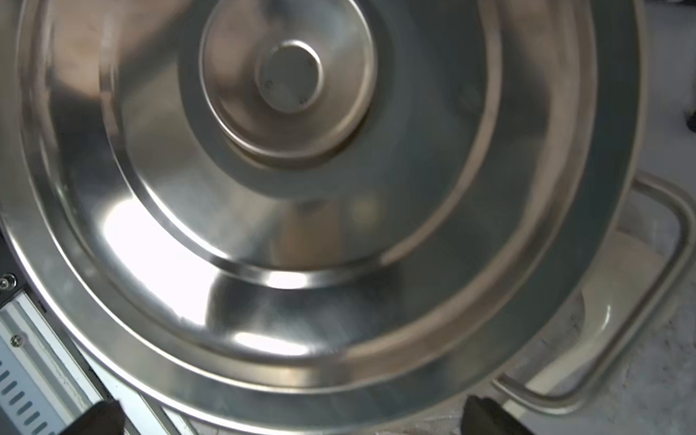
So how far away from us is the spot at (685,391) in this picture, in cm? 35.8 centimetres
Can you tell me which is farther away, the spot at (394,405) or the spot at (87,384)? The spot at (87,384)
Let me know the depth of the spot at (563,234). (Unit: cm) 15.9 centimetres
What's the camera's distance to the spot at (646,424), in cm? 35.6 centimetres
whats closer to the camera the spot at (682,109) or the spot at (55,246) The spot at (55,246)
